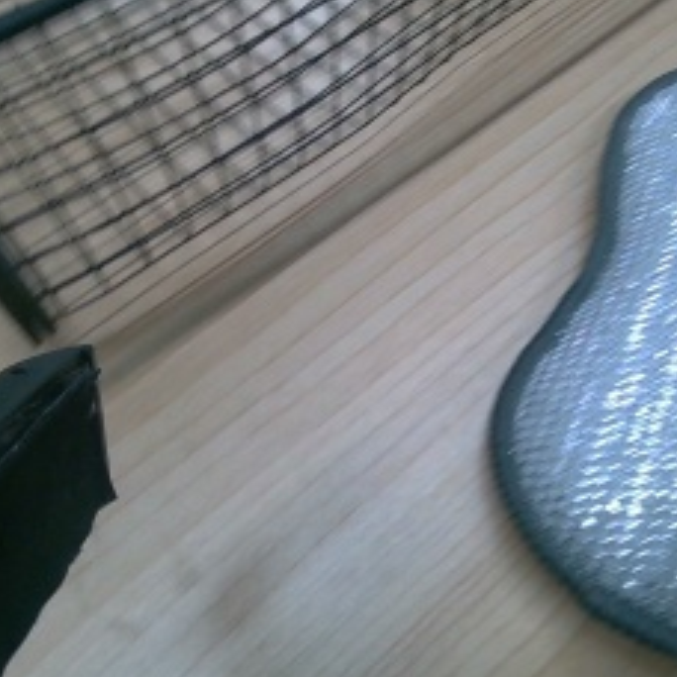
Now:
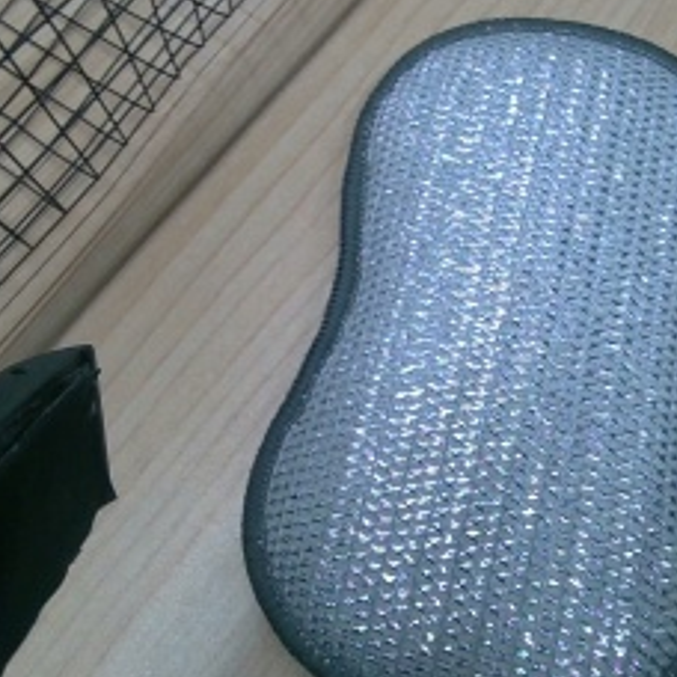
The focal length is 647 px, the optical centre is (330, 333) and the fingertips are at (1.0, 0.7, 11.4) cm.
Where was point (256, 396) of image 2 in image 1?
[499, 331]
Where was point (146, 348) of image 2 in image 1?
[391, 274]
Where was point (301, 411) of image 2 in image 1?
[554, 346]
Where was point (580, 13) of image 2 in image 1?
out of view
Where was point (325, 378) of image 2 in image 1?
[573, 327]
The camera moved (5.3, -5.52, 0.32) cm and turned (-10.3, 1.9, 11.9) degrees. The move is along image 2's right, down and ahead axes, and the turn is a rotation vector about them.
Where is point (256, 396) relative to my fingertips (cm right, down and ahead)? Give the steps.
Match in image 1: (499, 331)
Lens distortion: small
Without the rotation = (499, 331) rotated by (10.3, -1.9, -11.9) degrees = (463, 181)
Parallax in y = 181 − 396 = -215 px
Pixels from centre = 181 − 333 = -152 px
Depth = (focal length × move down − pixels from centre × move ahead) / parallax = (647 × (-5.52) − (-152) × 0.32) / (-215) = (-3571.44 − (-48.64)) / (-215) = -3522.8 / (-215) = 16.4 cm
Right of the camera = (x − centre x) × depth / focal length = (256 − 330) × 16.4 / 647 = -1.9 cm
Down from the camera = (y − centre y) × depth / focal length = (396 − 333) × 16.4 / 647 = 1.6 cm
Offset = (right, down, depth) − fingertips = (-1.9, 1.6, 16.4) − (1.0, 0.7, 11.4) = (-2.9, 0.9, 5.0) cm
If I closed now, would that point be between the fingertips? no
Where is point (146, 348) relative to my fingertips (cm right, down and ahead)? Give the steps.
Match in image 1: (391, 274)
Lens distortion: small
Without the rotation = (391, 274) rotated by (10.3, -1.9, -11.9) degrees = (345, 145)
Parallax in y = 145 − 348 = -203 px
Pixels from centre = 145 − 333 = -188 px
Depth = (focal length × move down − pixels from centre × move ahead) / parallax = (647 × (-5.52) − (-188) × 0.32) / (-203) = (-3571.44 − (-60.16)) / (-203) = -3511.28 / (-203) = 17.3 cm
Right of the camera = (x − centre x) × depth / focal length = (146 − 330) × 17.3 / 647 = -4.9 cm
Down from the camera = (y − centre y) × depth / focal length = (348 − 333) × 17.3 / 647 = 0.4 cm
Offset = (right, down, depth) − fingertips = (-4.9, 0.4, 17.3) − (1.0, 0.7, 11.4) = (-5.9, -0.3, 5.9) cm
If I closed now, would that point be between the fingertips? no
